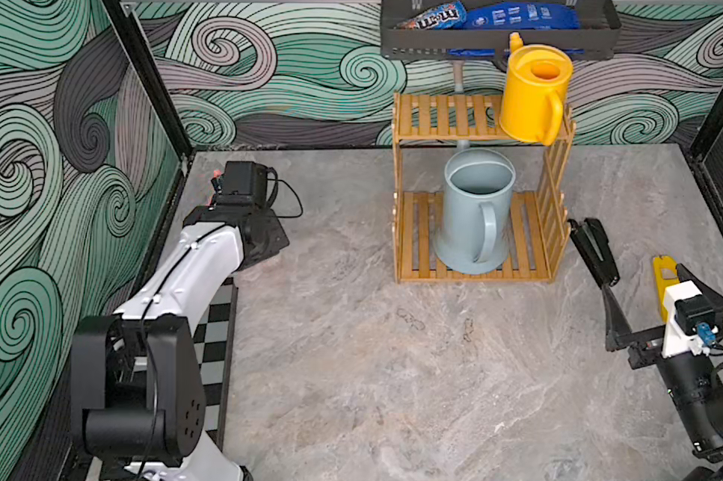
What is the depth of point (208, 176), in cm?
118.7
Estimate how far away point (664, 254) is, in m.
1.055
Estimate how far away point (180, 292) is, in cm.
51.8
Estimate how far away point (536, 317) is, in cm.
97.2
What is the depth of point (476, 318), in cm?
96.9
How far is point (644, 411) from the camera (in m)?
0.862
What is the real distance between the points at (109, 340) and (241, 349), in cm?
49.4
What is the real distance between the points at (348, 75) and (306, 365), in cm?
58.6
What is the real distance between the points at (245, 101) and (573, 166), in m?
0.735
